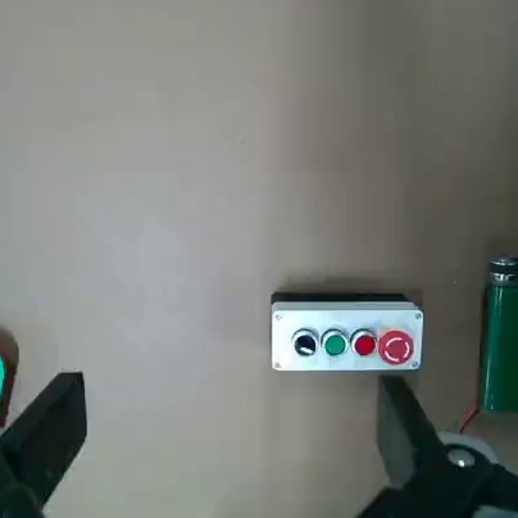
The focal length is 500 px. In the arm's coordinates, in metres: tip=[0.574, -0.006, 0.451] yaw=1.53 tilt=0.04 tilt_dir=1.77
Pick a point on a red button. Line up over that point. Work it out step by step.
Red button: pixel (396, 348)
Going straight down, the gripper lands at: (247, 219)
Error right in the picture: about 0.164 m
Error up in the picture: about -0.135 m
Picture right, in the arm's axes = (cos(yaw), sin(yaw)) = (cos(1.53), sin(1.53)) = (0.041, 0.999)
Picture up, in the arm's axes = (-sin(yaw), cos(yaw)) = (-0.999, 0.041)
Move = error right * picture right + error up * picture up = 0.164 * (0.041, 0.999) + (-0.135) * (-0.999, 0.041) = (0.142, 0.158) m
Goal = tip + move = (0.574, -0.006) + (0.142, 0.158) = (0.716, 0.152) m
Length of the move = sqrt(0.142^2 + 0.158^2) = 0.212 m
Lined up before moving (within 0.02 m)? 0.212 >= 0.02, so no
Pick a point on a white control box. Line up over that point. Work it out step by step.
White control box: pixel (331, 335)
Going straight down, the gripper lands at: (247, 219)
Error right in the picture: about 0.093 m
Error up in the picture: about -0.123 m
Picture right, in the arm's axes = (cos(yaw), sin(yaw)) = (cos(1.53), sin(1.53)) = (0.041, 0.999)
Picture up, in the arm's axes = (-sin(yaw), cos(yaw)) = (-0.999, 0.041)
Move = error right * picture right + error up * picture up = 0.093 * (0.041, 0.999) + (-0.123) * (-0.999, 0.041) = (0.127, 0.088) m
Goal = tip + move = (0.574, -0.006) + (0.127, 0.088) = (0.701, 0.082) m
Length of the move = sqrt(0.127^2 + 0.088^2) = 0.155 m
Lined up before moving (within 0.02 m)? 0.155 >= 0.02, so no
